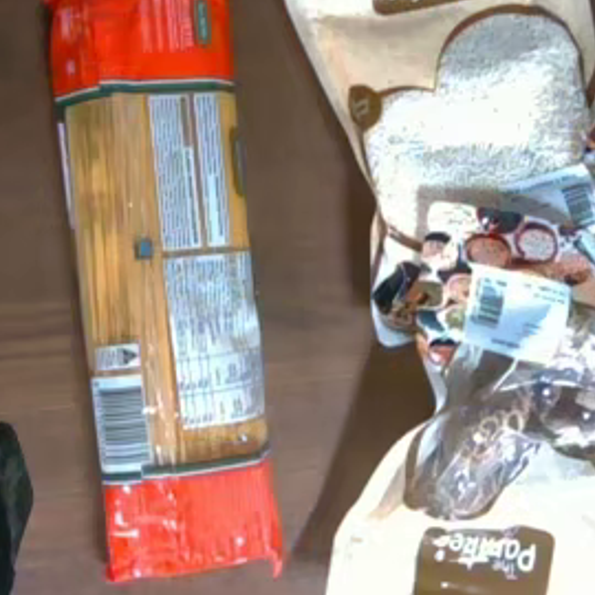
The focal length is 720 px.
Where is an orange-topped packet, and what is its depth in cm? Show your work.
Pixel: (139, 36)
Edges: (80, 284), (249, 270)
Apparent span = √((249 - 80)² + (284 - 270)²) = 170 px
Actual span ≈ 8.0 cm
Depth = focal length · actual span / apparent span = 720 · 8.0 / 170 = 33.9 cm
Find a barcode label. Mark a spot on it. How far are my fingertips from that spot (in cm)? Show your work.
Where the fingertips would meet: pixel (380, 463), depth ≈ 9.5 cm
Barcode label: pixel (120, 422), depth ≈ 33.0 cm
Forward = object depth - fingertip depth = 33.0 - 9.5 = 23.5 cm
Right of the fingertips ≈ -12.1 cm
Down from the fingertips ≈ 6.8 cm
Straight-line distance = √(forward² + right² + down²) = √(23.5² + (-12.1)² + 6.8²) = 27.3 cm
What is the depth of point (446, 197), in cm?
35.5
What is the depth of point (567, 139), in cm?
36.7
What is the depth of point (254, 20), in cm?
38.2
